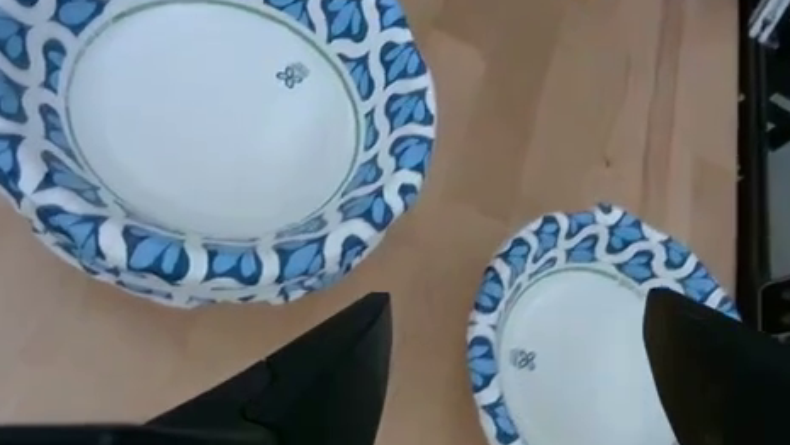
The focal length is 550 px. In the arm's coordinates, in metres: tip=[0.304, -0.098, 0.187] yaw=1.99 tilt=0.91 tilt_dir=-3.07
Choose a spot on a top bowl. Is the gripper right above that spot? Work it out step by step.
Top bowl: at (192, 82)
Where the gripper would land: (319, 431)
Gap right in the picture ≈ -0.088 m
Gap up in the picture ≈ 0.146 m
Picture right, in the arm's axes = (cos(yaw), sin(yaw)) = (cos(1.99), sin(1.99)) = (-0.407, 0.913)
Picture up, in the arm's axes = (-sin(yaw), cos(yaw)) = (-0.913, -0.407)
Move = gap right × picture right + gap up × picture up = -0.088 × (-0.407, 0.913) + 0.146 × (-0.913, -0.407) = (-0.097, -0.140) m
Target = tip + move = (0.304, -0.098) + (-0.097, -0.140) = (0.207, -0.238) m
Length of the move = √((-0.097)² + (-0.140)²) = 0.170 m
Lined up (within 0.02 m)? 0.170 ≥ 0.02, so no
